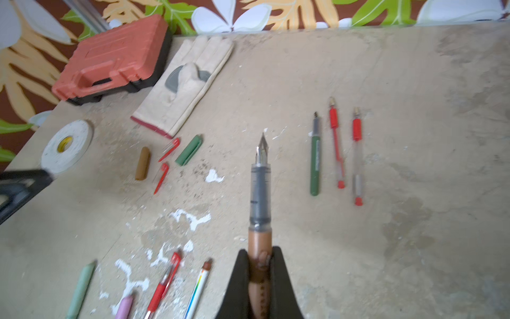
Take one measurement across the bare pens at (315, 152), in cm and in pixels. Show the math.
Real span: about 12.2 cm
Edge pixels: (314, 195), (317, 112)
Span in pixels = sqrt((317 - 314)^2 + (195 - 112)^2) = 83 px
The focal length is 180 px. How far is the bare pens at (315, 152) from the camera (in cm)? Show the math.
Distance = focal length * real span / span in pixels = 180 * 12.2 / 83 = 26.5 cm
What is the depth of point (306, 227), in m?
0.223
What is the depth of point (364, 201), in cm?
21.8
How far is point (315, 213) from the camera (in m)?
0.226
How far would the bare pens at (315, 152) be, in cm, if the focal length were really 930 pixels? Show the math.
Distance = focal length * real span / span in pixels = 930 * 12.2 / 83 = 136.7 cm
